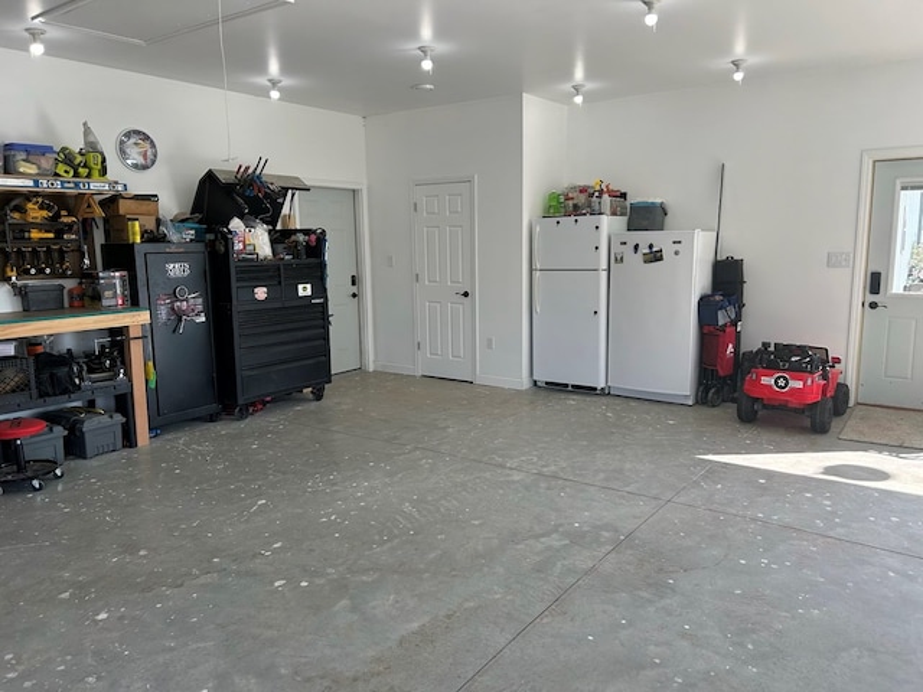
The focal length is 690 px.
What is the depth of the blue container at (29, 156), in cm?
455.9
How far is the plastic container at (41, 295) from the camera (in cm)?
483.2
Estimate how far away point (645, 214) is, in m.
6.168
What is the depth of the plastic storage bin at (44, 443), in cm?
437.5
